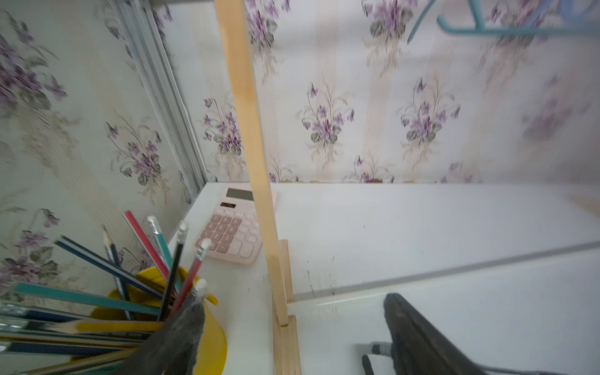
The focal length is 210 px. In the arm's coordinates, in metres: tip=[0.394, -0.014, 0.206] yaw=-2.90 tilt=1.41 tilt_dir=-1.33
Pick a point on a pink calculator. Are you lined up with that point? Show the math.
Pink calculator: at (232, 231)
Spot straight below the gripper: below the image
Gap right in the image ≈ -0.116 m
Gap up in the image ≈ 0.205 m
Image right, in the arm's axes = (cos(yaw), sin(yaw)) = (cos(-2.90), sin(-2.90)) = (-0.971, -0.239)
Image up, in the arm's axes = (-sin(yaw), cos(yaw)) = (0.239, -0.971)
Move = gap right × image right + gap up × image up = -0.116 × (-0.971, -0.239) + 0.205 × (0.239, -0.971) = (0.162, -0.171) m
New position = tip + move = (0.394, -0.014) + (0.162, -0.171) = (0.556, -0.185) m
Distance to move = √(0.162² + (-0.171)²) = 0.236 m
Lined up (within 0.02 m)? 0.236 ≥ 0.02, so no
